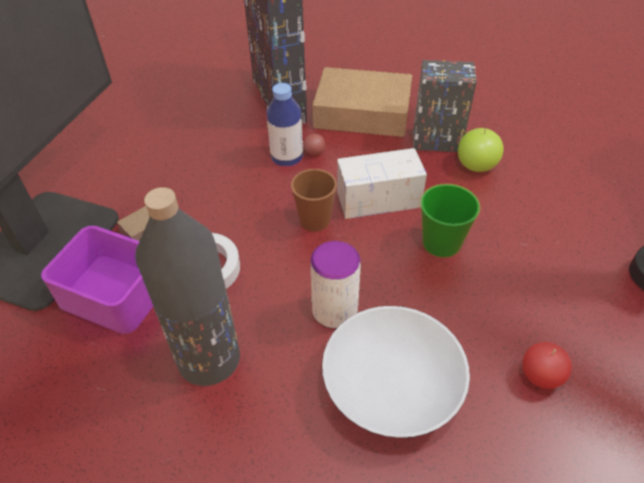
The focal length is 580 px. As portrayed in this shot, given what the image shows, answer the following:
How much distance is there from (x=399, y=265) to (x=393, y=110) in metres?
0.332

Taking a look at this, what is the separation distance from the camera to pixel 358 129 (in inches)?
44.63

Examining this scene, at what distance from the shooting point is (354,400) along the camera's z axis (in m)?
0.759

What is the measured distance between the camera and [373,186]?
942 mm

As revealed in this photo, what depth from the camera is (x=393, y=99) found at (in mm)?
1117

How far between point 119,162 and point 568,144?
33.30 inches

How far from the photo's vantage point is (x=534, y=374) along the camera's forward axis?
75.3 cm

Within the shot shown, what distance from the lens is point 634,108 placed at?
1.178 m

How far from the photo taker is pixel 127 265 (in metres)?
0.921

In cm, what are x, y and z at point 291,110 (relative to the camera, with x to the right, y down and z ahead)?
(-5.1, -22.4, 99.9)

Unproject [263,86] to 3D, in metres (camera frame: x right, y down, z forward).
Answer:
(-0.119, -0.313, 1.181)

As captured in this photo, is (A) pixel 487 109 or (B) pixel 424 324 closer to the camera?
(B) pixel 424 324

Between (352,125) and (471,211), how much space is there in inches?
13.12

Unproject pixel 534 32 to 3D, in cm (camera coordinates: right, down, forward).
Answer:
(49.9, -49.2, 137.8)

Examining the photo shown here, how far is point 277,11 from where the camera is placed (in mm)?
972

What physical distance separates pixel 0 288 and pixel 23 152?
211 mm

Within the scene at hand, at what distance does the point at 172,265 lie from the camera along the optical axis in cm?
60.5

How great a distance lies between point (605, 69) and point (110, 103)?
1.058 metres

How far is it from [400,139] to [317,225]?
0.287 metres
